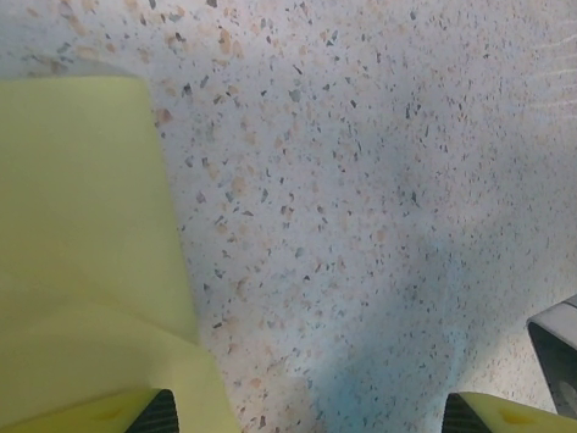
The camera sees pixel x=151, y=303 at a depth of 9.7 centimetres.
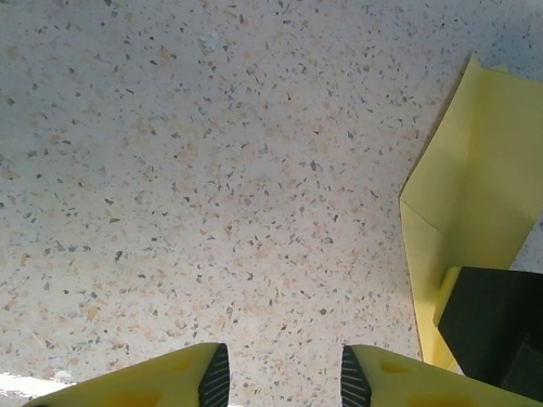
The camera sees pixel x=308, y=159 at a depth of 20.4 centimetres.
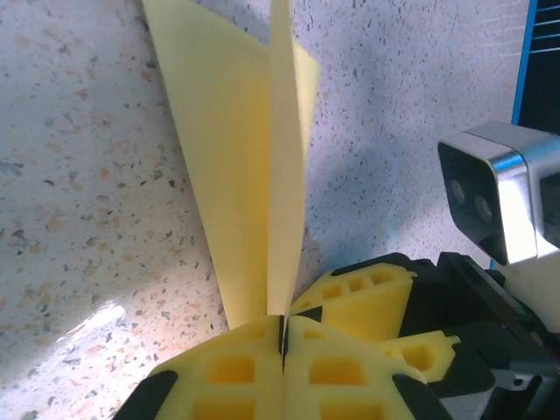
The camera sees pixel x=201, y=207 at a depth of 11.6 centimetres.
